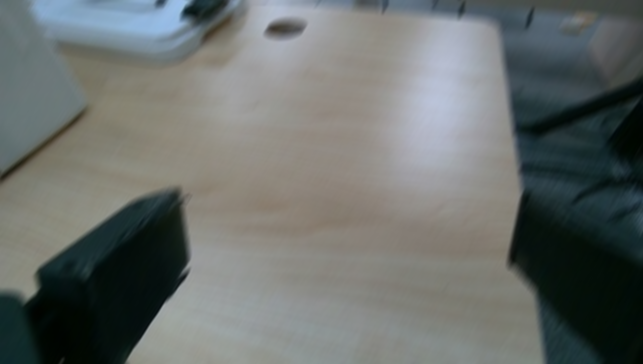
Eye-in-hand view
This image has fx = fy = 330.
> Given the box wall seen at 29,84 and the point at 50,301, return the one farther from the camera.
box wall seen at 29,84
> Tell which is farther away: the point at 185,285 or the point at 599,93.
point at 599,93
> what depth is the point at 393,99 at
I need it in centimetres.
29.4
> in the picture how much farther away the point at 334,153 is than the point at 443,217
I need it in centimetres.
4.2
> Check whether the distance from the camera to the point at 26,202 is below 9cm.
No.
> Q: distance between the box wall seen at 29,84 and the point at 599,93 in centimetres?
181.8
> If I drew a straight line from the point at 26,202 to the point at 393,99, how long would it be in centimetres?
28.8
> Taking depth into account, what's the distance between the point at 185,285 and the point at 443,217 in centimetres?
15.6
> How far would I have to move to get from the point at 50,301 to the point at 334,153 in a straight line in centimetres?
20.4
